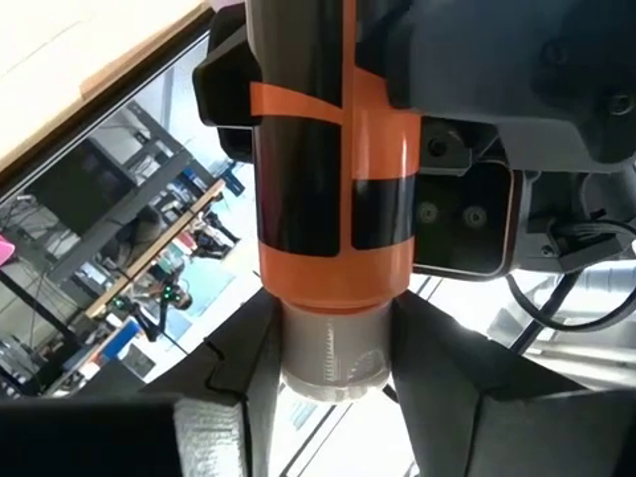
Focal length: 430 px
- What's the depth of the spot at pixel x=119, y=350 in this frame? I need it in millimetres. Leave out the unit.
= 3028
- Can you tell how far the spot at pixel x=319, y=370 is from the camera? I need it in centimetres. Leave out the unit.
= 9.1
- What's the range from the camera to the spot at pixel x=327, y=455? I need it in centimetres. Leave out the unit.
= 305.0
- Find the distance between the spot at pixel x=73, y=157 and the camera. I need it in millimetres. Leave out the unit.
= 2470
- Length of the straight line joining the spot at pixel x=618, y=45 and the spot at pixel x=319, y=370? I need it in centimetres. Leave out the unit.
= 9.0
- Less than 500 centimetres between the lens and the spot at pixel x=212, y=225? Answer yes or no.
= Yes
